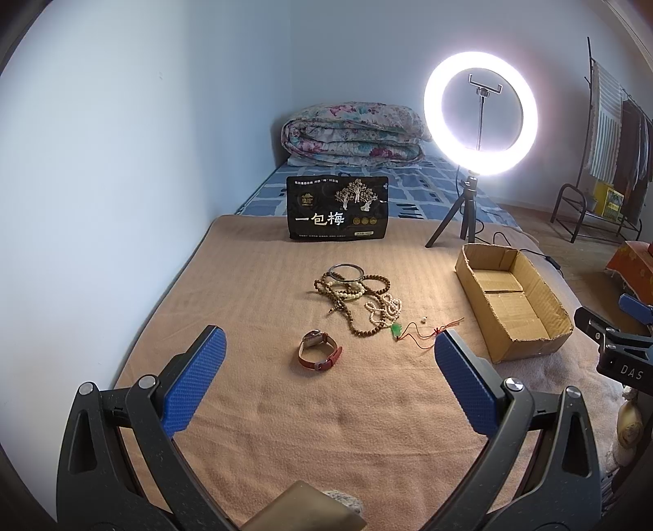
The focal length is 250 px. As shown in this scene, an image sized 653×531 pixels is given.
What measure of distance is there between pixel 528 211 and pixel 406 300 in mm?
2008

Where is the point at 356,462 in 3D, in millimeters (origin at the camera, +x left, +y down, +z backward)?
(-33, 238, -219)

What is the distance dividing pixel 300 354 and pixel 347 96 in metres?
1.589

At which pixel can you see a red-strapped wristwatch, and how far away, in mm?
(319,350), 356 mm

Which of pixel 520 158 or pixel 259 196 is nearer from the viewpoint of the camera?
pixel 520 158

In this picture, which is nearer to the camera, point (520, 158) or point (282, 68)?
point (520, 158)

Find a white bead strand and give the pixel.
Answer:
(386, 311)

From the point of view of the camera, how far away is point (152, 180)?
396 millimetres

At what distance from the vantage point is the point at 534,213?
5.154 ft

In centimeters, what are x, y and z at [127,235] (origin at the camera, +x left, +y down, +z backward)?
(35.9, -4.0, -34.4)

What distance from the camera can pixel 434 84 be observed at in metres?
0.363

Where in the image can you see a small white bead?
[424, 320]

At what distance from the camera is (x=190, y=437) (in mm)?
229

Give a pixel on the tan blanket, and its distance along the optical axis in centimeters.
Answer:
(327,429), 25.8 centimeters

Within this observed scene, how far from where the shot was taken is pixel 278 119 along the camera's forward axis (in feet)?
3.861

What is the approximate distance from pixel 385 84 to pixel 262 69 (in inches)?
33.78

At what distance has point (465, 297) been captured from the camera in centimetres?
43.4

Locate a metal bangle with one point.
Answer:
[346, 273]

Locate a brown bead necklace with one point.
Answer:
(359, 319)

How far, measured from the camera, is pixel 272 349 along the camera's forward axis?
357 millimetres

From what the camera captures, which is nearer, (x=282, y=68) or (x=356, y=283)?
(x=356, y=283)

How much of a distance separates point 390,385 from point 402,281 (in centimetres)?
22.6

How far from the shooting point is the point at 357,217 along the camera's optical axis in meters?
0.580
